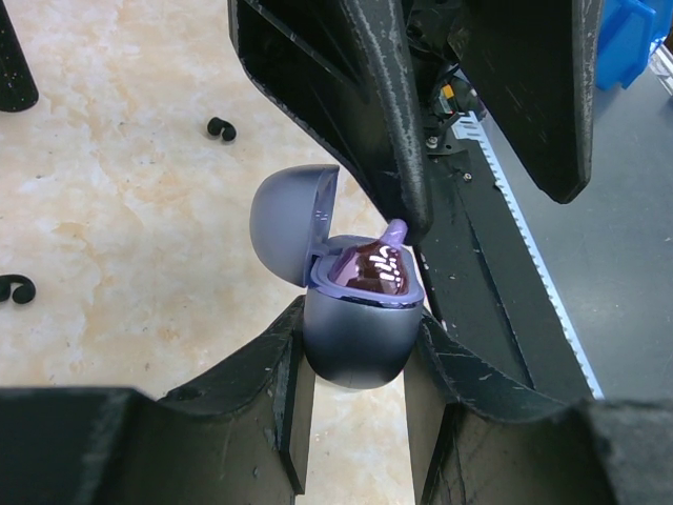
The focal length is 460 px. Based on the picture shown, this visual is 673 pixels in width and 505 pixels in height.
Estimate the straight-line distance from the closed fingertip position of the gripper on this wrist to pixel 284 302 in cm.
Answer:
21.5

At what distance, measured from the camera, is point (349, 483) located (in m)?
0.300

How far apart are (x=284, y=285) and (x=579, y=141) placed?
275 millimetres

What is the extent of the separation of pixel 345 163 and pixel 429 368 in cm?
6.1

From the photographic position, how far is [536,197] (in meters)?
0.483

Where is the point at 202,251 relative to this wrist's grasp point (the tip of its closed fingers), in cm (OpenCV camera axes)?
(-11.3, -2.0, 21.6)

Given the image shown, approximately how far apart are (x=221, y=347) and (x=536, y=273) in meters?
0.294

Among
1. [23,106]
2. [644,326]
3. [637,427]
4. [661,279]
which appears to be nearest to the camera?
[637,427]

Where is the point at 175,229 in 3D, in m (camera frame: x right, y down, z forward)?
(-0.129, -0.018, 0.370)

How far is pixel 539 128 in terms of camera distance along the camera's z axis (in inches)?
5.05

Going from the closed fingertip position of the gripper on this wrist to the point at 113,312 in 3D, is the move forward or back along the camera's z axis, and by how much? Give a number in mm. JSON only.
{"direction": "forward", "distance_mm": 175}

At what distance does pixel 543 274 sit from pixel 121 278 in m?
0.367

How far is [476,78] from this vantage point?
0.487ft

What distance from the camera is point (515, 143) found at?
139 mm

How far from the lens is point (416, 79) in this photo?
478 millimetres

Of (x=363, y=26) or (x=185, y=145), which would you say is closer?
(x=363, y=26)

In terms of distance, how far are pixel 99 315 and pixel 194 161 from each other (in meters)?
0.157

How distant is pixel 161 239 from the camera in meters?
0.363

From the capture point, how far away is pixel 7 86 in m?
0.375

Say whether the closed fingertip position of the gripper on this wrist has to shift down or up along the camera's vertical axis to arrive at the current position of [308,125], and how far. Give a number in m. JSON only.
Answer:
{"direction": "up", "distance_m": 0.056}

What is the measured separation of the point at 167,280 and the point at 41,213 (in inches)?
4.31

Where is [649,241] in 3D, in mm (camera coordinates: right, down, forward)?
(349, -12, 486)

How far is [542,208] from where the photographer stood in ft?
1.559

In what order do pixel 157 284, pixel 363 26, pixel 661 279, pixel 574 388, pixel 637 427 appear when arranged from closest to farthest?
pixel 637 427, pixel 363 26, pixel 157 284, pixel 574 388, pixel 661 279

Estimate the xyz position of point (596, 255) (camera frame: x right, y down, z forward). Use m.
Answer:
(0.271, 0.003, 0.458)

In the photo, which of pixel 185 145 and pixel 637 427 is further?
pixel 185 145

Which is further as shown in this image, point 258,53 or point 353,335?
point 258,53
